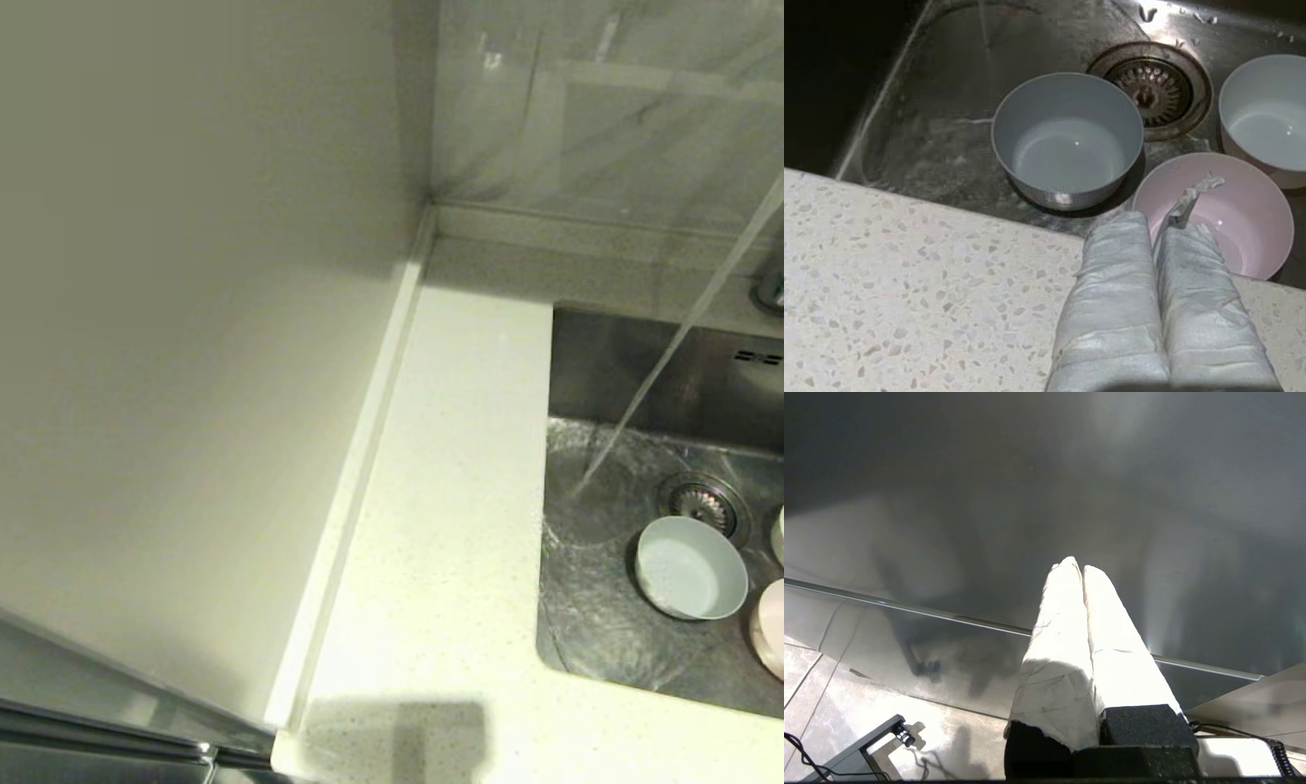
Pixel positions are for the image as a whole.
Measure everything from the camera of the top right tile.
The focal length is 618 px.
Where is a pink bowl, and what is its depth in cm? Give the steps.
Position in the image: (1241, 213)
Edges: (1145, 179), (1292, 238)
Size in pixels = sqrt((1292 - 1145)^2 + (238 - 179)^2) = 158 px
Actual size ≈ 12.8 cm
Depth = focal length * actual size / size in pixels = 618 * 12.8 / 158 = 50.1 cm
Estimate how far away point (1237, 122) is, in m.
0.556
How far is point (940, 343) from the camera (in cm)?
23.1
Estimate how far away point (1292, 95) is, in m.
0.564
